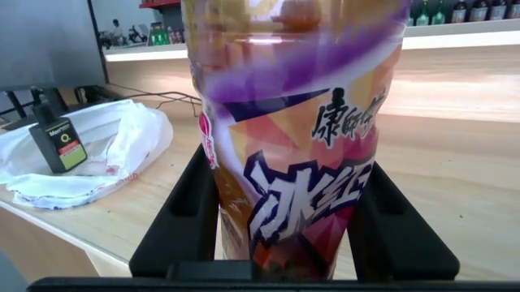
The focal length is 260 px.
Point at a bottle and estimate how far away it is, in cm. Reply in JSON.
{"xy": [53, 133], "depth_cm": 48.4}
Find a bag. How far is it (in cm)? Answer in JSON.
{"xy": [132, 143], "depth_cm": 44.1}
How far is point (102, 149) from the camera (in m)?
0.57
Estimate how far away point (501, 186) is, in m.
0.33
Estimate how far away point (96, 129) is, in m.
0.60
